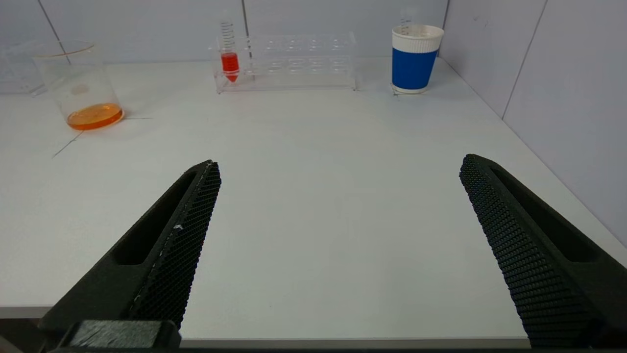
what depth is the point at (507, 26) at
In cm, please.
=> 42
Camera distance of the point at (519, 41) in cm?
=> 40
Estimate, in the real 3D scene, the distance from the point at (507, 26) to the point at (287, 73). In cm, please.
=> 33
How far off is the point at (287, 73) from whoever took this picture in cm?
=> 55
Which is the more faraway one, the point at (498, 212) or the point at (121, 169)?
=> point at (121, 169)
